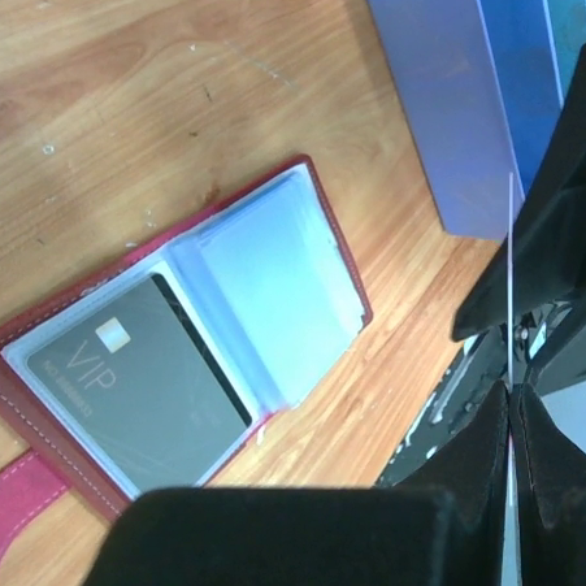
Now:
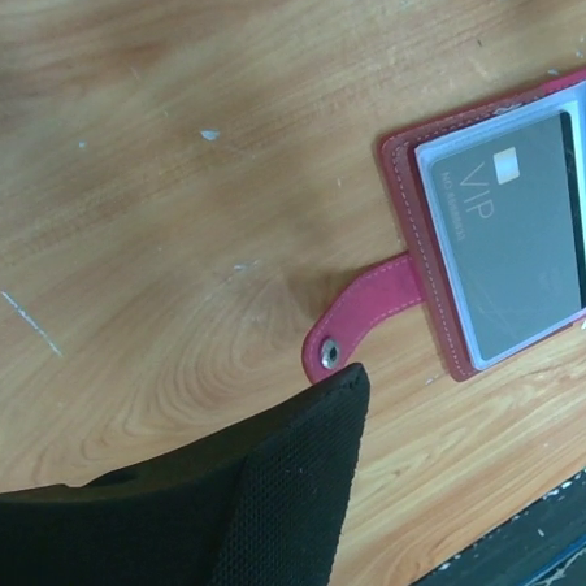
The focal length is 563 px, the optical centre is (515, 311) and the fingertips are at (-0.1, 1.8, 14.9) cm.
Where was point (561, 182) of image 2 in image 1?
[178, 330]
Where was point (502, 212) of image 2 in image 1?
[125, 375]
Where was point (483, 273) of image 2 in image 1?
[128, 436]
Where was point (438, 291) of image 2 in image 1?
[83, 471]
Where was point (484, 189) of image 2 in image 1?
[96, 362]
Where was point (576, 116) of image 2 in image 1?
[169, 273]
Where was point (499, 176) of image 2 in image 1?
[109, 346]
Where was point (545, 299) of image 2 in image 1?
[206, 432]
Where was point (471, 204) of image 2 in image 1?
[87, 380]
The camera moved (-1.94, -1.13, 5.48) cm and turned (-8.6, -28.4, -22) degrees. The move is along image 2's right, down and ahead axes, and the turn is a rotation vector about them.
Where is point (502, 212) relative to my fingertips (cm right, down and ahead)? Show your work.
Match in image 1: (125, 375)
Lens distortion: too large to triangulate
Depth: about 19.6 cm
Right of the camera = (x - centre x) * depth / focal length = (502 - 515) * 19.6 / 563 = -0.5 cm
Down from the camera = (y - centre y) * depth / focal length = (212 - 311) * 19.6 / 563 = -3.4 cm
From the fingertips = (right, down, depth) - fingertips = (-0.5, -3.4, 19.6) - (-0.1, 1.8, 14.9) = (-0.4, -5.2, 4.7) cm
If I closed now, would that point be between the fingertips? no
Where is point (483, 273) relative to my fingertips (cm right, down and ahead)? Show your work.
Match in image 1: (128, 436)
Lens distortion: too large to triangulate
Depth: about 20.4 cm
Right of the camera = (x - centre x) * depth / focal length = (483 - 515) * 20.4 / 563 = -1.2 cm
Down from the camera = (y - centre y) * depth / focal length = (273 - 311) * 20.4 / 563 = -1.4 cm
From the fingertips = (right, down, depth) - fingertips = (-1.2, -1.4, 20.4) - (-0.1, 1.8, 14.9) = (-1.1, -3.2, 5.5) cm
If I closed now, would that point be between the fingertips? no
